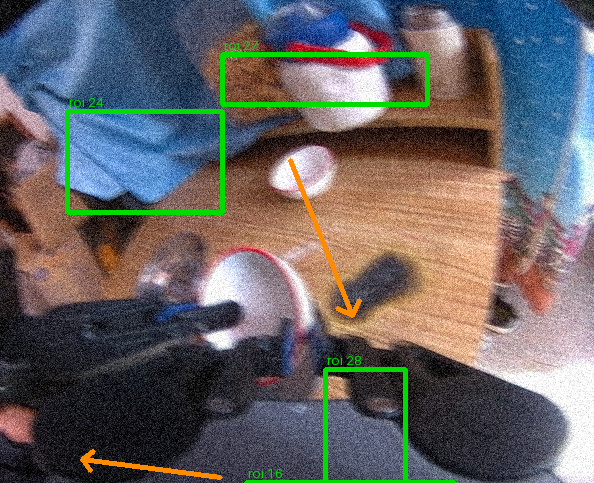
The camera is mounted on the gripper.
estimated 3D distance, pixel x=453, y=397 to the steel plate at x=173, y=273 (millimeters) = 425
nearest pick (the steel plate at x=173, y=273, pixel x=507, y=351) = steel plate at x=173, y=273
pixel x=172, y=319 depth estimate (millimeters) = 151
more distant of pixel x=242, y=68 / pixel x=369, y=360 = pixel x=242, y=68
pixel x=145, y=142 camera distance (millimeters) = 526
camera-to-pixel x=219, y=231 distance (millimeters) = 415
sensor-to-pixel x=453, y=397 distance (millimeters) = 53
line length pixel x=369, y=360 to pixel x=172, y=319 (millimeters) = 123
